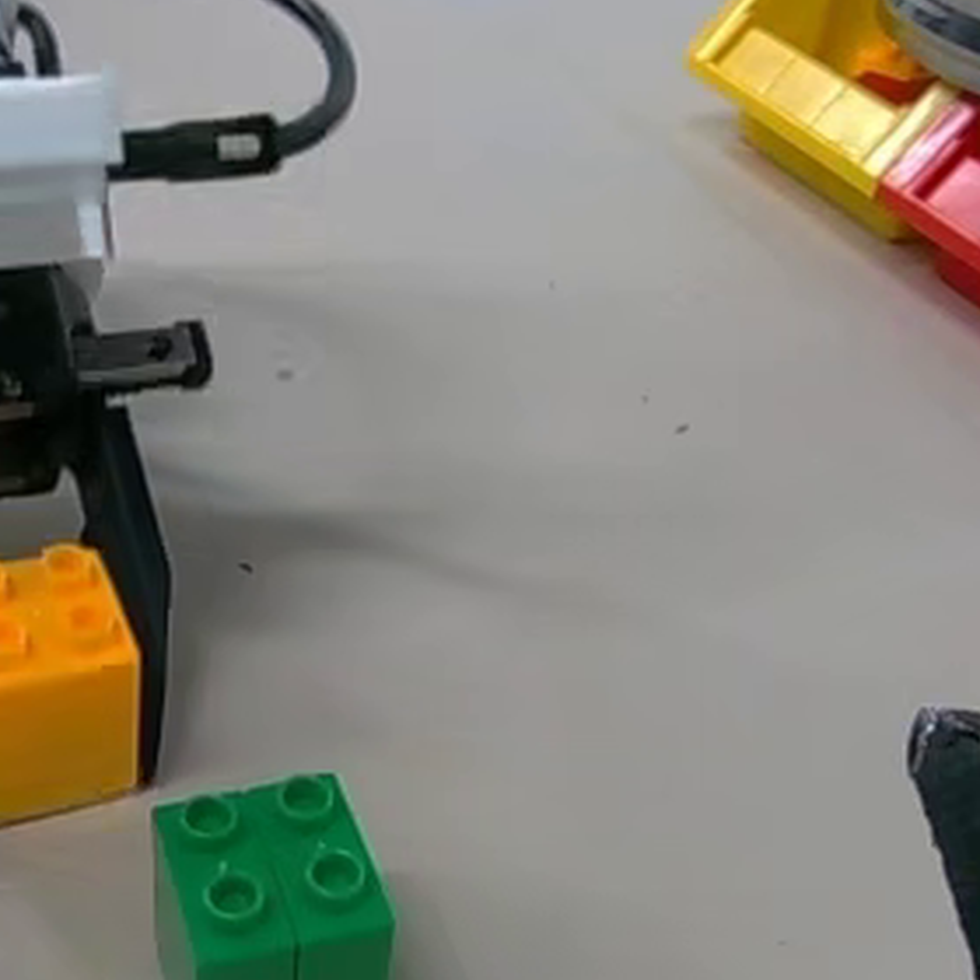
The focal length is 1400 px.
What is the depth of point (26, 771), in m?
0.246
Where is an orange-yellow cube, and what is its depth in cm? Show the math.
Pixel: (40, 642)
Endpoints: (26, 562), (67, 807)
Span in pixels = sqrt((67 - 26)^2 + (807 - 562)^2) = 248 px
Actual span: about 4.5 cm
Distance from the camera = focal length * actual span / span in pixels = 1400 * 4.5 / 248 = 25.4 cm
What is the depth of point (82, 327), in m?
0.280
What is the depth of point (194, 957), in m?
0.196
